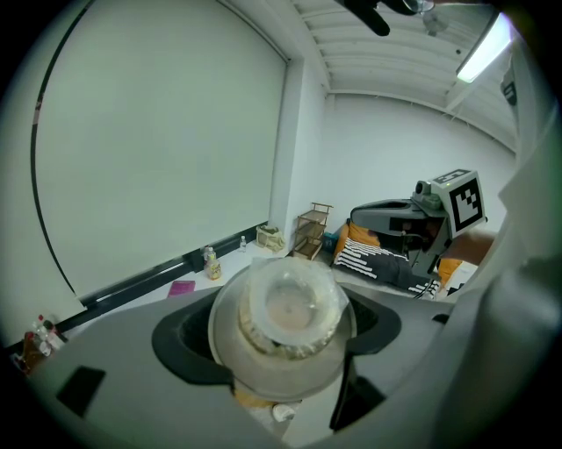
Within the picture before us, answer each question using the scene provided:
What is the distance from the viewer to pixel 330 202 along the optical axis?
218.2 centimetres

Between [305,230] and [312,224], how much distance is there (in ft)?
1.060

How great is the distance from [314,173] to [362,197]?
872 mm

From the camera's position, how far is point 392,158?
61.73 inches

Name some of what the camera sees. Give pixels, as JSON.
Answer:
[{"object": "container", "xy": [285, 317]}]

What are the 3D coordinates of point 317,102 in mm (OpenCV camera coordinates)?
(516, -1703, 1443)

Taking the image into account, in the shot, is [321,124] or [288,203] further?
[321,124]

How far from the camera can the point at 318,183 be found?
7.190 ft

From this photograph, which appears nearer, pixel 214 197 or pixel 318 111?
pixel 214 197

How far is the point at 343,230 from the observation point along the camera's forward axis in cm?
186.9

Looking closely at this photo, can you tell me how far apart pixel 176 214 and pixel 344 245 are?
71.45 inches

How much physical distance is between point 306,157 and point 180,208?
1.445 metres

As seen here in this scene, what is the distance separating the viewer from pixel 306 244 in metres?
2.338

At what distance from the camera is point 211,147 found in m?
0.728

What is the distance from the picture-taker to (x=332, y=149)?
1.935m

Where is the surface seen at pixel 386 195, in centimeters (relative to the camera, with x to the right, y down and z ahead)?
(167.8, -43.3, 175.4)

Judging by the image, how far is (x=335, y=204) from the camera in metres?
2.157

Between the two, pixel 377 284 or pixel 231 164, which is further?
pixel 377 284
